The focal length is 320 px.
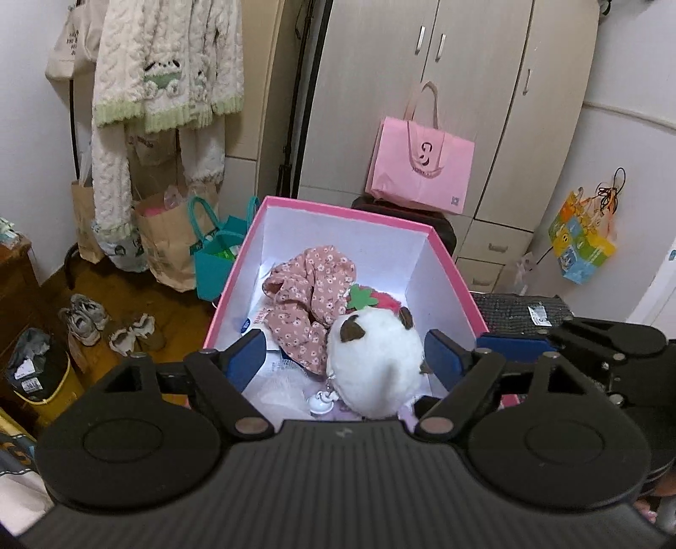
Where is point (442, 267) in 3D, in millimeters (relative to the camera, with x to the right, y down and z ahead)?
(109, 7, 328)

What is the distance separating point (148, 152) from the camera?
1.052 meters

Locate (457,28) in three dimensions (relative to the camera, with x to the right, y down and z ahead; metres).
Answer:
(0.384, -0.769, 0.780)

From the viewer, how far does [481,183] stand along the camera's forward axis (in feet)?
3.593

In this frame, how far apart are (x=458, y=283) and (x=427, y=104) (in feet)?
2.828

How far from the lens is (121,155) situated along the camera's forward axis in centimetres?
64.3

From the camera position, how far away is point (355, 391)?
209 mm

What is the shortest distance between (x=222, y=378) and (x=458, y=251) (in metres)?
1.303

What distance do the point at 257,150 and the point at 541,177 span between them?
114.9 cm

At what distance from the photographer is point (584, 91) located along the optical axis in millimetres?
843

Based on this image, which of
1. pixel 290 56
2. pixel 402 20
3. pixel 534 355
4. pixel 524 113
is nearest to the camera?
pixel 534 355

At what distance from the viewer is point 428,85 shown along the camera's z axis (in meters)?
0.897

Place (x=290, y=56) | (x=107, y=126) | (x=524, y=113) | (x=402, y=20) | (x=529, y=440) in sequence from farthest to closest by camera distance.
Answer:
(x=290, y=56) → (x=524, y=113) → (x=402, y=20) → (x=107, y=126) → (x=529, y=440)

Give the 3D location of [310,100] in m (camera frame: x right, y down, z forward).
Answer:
(-0.096, -0.494, 0.881)

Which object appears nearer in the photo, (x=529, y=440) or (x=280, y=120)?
(x=529, y=440)

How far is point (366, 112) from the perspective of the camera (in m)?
0.958

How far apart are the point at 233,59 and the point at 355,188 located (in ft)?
2.058

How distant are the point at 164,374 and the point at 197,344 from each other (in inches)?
43.15

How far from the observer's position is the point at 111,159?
24.29 inches

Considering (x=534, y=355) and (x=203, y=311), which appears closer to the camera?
(x=534, y=355)

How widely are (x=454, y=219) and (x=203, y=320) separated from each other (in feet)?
3.483

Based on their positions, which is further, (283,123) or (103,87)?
(283,123)

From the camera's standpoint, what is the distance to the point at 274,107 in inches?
42.96
